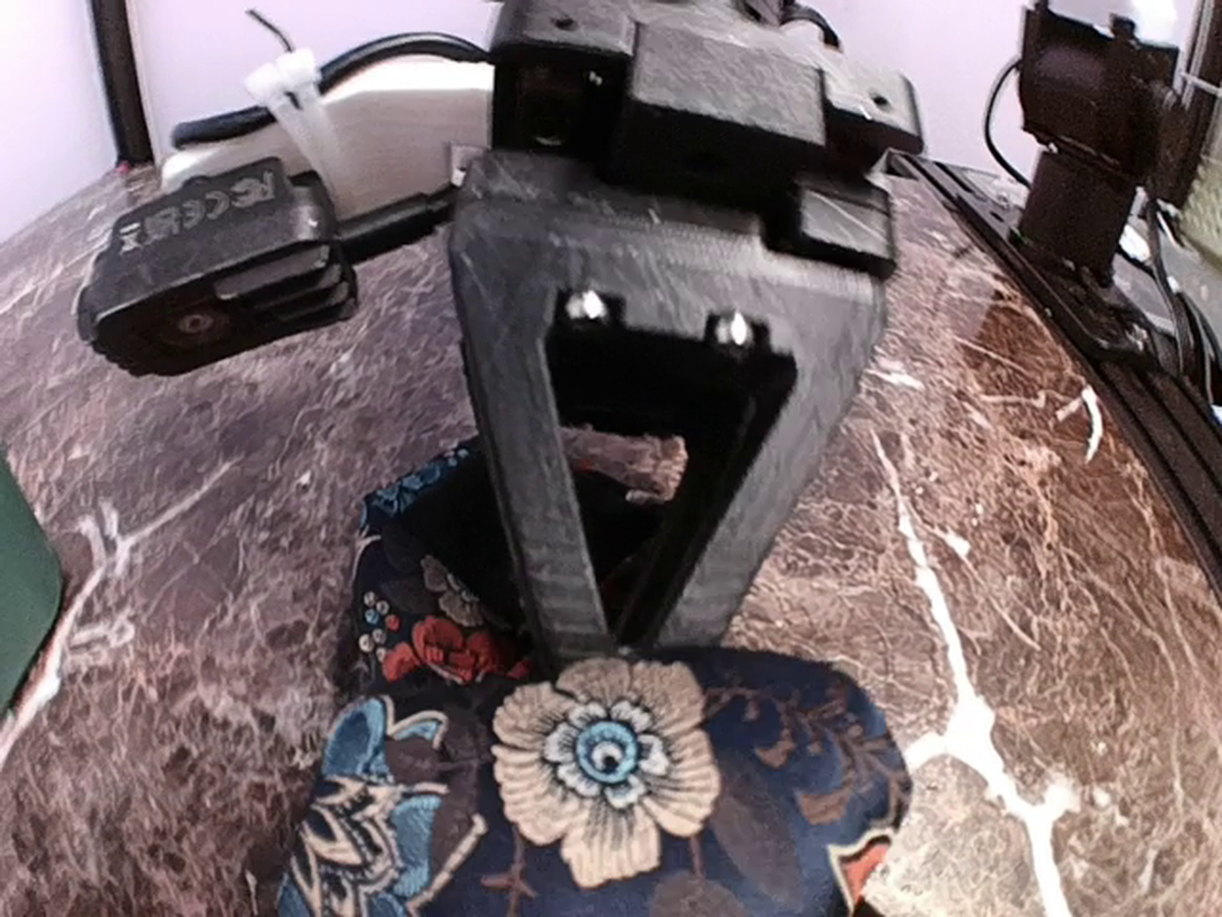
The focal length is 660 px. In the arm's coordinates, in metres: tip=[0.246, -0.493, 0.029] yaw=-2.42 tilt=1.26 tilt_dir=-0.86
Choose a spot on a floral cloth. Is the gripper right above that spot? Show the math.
Floral cloth: pixel (694, 782)
Going straight down, the gripper lands at: (610, 808)
Offset right in the picture ≈ 0.009 m
Offset up in the picture ≈ -0.007 m, ignoring height (the point only appears above the landing spot because of the viewpoint)
Picture right, in the arm's axes = (cos(yaw), sin(yaw)) = (cos(-2.42), sin(-2.42)) = (-0.751, -0.661)
Picture up, in the arm's axes = (-sin(yaw), cos(yaw)) = (0.661, -0.751)
Move = offset right · picture right + offset up · picture up = 0.009 · (-0.751, -0.661) + (-0.007) · (0.661, -0.751) = (-0.011, -0.001) m
Target = tip + move = (0.246, -0.493) + (-0.011, -0.001) = (0.235, -0.494) m
Length of the move = √((-0.011)² + (-0.001)²) = 0.011 m
Lined up (within 0.02 m)? 0.011 < 0.02, so yes
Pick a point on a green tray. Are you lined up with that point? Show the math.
Green tray: pixel (31, 581)
Going straight down, the gripper lands at: (610, 808)
Offset right in the picture ≈ -0.140 m
Offset up in the picture ≈ 0.034 m
Picture right, in the arm's axes = (cos(yaw), sin(yaw)) = (cos(-2.42), sin(-2.42)) = (-0.751, -0.661)
Picture up, in the arm's axes = (-sin(yaw), cos(yaw)) = (0.661, -0.751)
Move = offset right · picture right + offset up · picture up = -0.140 · (-0.751, -0.661) + 0.034 · (0.661, -0.751) = (0.128, 0.067) m
Target = tip + move = (0.246, -0.493) + (0.128, 0.067) = (0.374, -0.426) m
Length of the move = √(0.128² + 0.067²) = 0.144 m
Lined up (within 0.02 m)? 0.144 ≥ 0.02, so no
